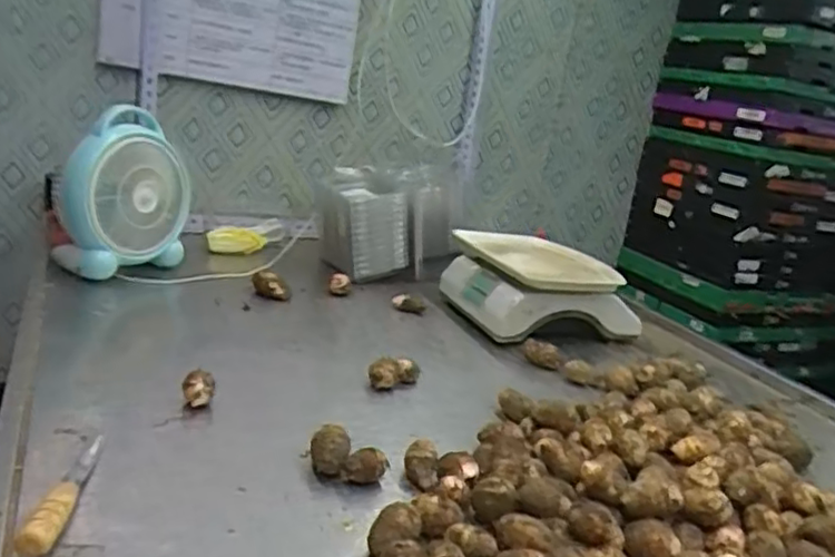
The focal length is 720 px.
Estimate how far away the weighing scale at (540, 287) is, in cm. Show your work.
Edges: (441, 294), (632, 311)
Real span ≈ 33.7 cm
Apparent span = √((632 − 441)² + (311 − 294)²) = 192 px
Distance from the camera = focal length × real span ÷ apparent span = 720 × 33.7 ÷ 192 = 126.4 cm
